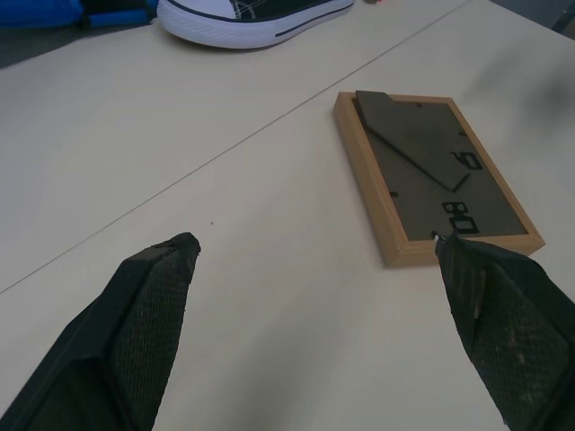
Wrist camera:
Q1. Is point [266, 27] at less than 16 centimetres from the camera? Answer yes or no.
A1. No.

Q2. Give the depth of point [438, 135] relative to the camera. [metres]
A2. 0.292

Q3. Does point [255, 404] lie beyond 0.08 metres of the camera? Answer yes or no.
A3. Yes.

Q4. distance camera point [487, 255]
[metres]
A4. 0.076

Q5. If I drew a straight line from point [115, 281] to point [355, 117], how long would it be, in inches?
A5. 10.0

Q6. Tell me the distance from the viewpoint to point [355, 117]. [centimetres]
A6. 28.7

